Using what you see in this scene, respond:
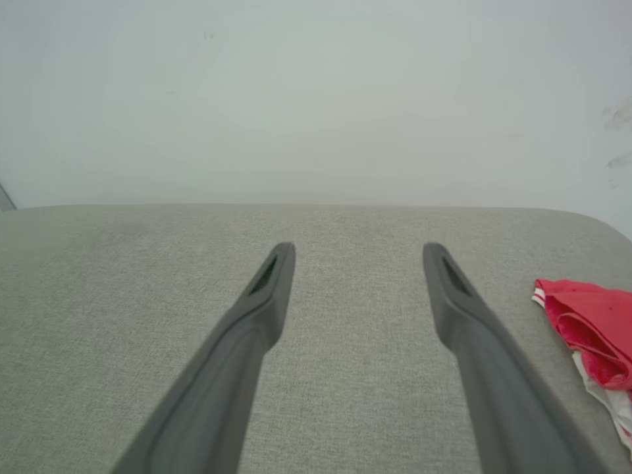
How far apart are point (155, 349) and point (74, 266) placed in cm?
21.0

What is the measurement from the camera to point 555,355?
0.802ft

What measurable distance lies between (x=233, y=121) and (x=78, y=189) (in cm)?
46.5

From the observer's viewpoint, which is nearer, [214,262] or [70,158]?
[214,262]

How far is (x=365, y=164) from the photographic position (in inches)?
25.07

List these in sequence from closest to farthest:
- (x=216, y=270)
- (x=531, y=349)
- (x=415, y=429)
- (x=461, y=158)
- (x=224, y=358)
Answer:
1. (x=224, y=358)
2. (x=415, y=429)
3. (x=531, y=349)
4. (x=216, y=270)
5. (x=461, y=158)

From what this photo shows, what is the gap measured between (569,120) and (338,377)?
597mm

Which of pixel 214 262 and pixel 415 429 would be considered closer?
pixel 415 429

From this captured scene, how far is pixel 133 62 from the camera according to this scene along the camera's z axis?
633 mm

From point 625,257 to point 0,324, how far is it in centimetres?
70.6

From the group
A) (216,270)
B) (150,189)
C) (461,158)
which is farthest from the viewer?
(150,189)

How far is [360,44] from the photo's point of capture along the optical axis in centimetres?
52.9

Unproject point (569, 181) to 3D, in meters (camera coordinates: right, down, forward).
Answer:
(0.492, -0.109, 0.567)

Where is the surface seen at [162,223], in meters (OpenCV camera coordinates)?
(-0.227, -0.020, 0.505)

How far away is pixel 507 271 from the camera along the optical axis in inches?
13.11

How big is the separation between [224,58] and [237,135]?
136 millimetres

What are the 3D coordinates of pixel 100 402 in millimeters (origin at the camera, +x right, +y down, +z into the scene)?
(-166, 128, 263)

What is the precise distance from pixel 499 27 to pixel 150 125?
0.675m

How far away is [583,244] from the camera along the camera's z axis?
14.67 inches

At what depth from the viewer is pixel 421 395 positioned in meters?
0.233

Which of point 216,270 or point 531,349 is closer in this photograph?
point 531,349

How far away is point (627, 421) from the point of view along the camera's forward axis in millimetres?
193

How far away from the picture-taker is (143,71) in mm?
637
